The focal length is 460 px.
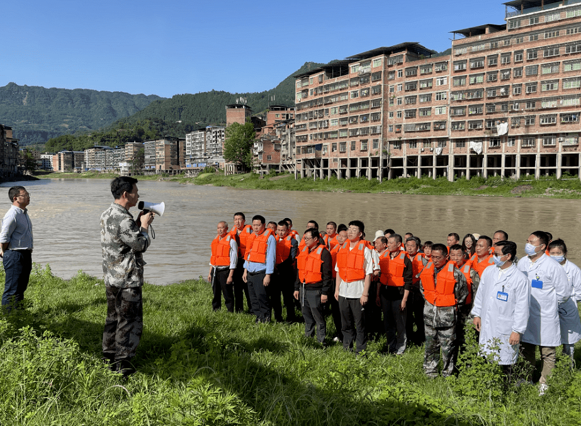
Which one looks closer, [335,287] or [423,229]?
[335,287]

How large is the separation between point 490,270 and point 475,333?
56.0 inches

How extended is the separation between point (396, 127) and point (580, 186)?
2883cm

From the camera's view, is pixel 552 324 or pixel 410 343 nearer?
pixel 552 324

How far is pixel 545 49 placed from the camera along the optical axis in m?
55.1

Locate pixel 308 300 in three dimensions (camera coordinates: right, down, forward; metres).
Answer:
(0.32, 1.54, 8.12)

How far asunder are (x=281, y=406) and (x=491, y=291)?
328 cm

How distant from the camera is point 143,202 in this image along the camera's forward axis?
5404 millimetres

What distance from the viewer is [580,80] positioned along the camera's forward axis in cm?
5271

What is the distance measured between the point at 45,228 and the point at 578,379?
27.8 m

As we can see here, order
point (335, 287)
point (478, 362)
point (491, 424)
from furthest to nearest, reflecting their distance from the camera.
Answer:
point (335, 287), point (478, 362), point (491, 424)

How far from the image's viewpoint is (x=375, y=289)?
865 cm

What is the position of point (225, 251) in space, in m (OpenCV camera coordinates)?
(-1.32, 0.77, 9.32)

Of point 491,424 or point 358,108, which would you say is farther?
point 358,108

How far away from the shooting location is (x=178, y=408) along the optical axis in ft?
12.3

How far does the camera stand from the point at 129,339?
17.7 ft

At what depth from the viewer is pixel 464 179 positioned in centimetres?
6147

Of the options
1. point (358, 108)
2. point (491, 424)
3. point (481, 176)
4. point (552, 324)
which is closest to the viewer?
point (491, 424)

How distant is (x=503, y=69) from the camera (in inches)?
2321

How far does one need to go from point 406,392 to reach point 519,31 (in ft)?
210

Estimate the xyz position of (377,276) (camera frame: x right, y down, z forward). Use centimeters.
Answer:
(147, 106, 776)

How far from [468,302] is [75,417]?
5704 millimetres

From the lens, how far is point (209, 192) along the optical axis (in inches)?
2940
